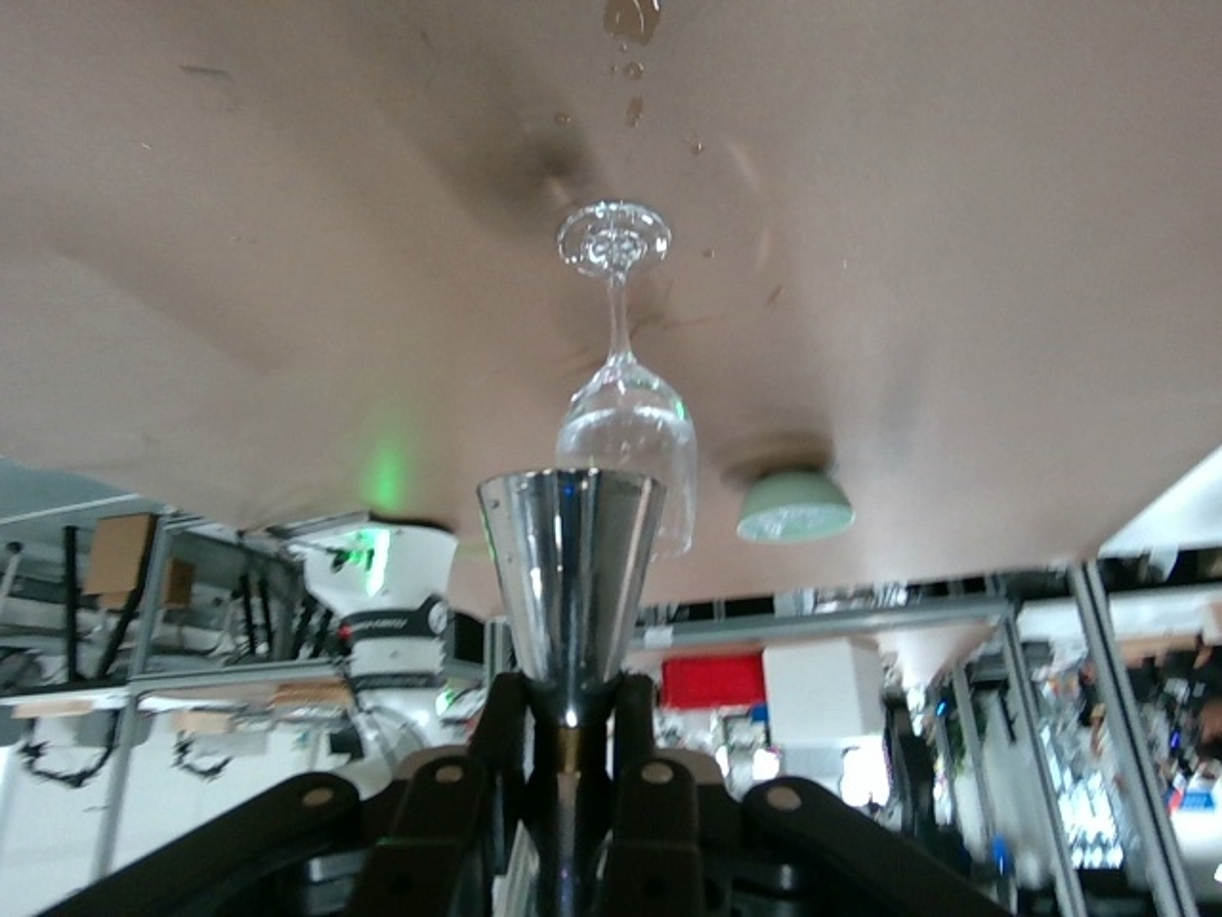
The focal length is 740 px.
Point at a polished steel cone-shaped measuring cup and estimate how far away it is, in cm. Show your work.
Location: (569, 533)
Opposite edges: (571, 471), (579, 725)
Size in the image = √((579 - 571)² + (725 - 471)²) = 254 px
Physical size ≈ 4.9 cm
Depth = focal length × physical size / size in the image = 740 × 4.9 / 254 = 14.3 cm
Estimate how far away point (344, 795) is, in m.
0.11
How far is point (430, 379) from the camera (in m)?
0.61
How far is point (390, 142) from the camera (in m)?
0.38
